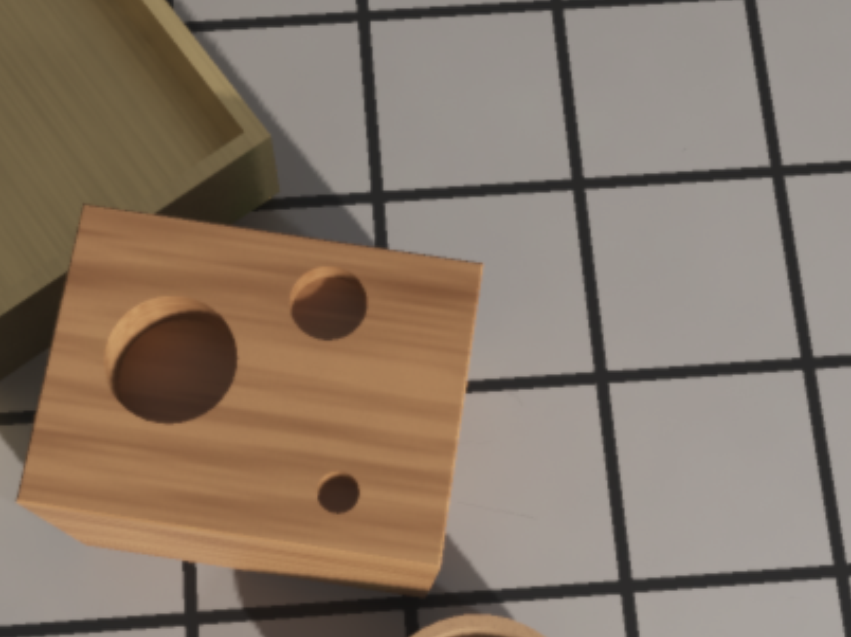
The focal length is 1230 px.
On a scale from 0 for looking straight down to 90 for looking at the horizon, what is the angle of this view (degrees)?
about 19°

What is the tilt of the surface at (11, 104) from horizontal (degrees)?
about 0°

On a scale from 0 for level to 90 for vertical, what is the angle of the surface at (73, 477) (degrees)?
about 0°

